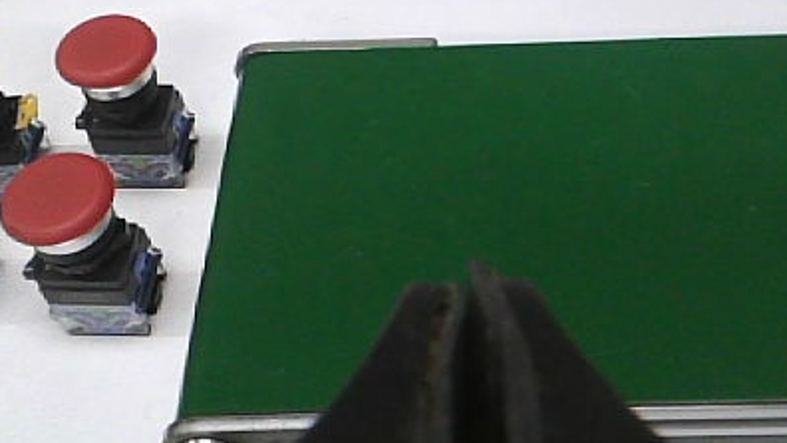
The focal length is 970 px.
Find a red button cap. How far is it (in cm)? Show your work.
Position in the image: (108, 50)
Edge pixels: (56, 51), (156, 51)
Apparent size = 156 - 56 = 100 px
True size: about 3.8 cm
Depth = focal length * true size / apparent size = 970 * 3.8 / 100 = 36.9 cm
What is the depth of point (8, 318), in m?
0.386
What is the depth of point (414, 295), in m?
0.113
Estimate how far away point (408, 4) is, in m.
0.499
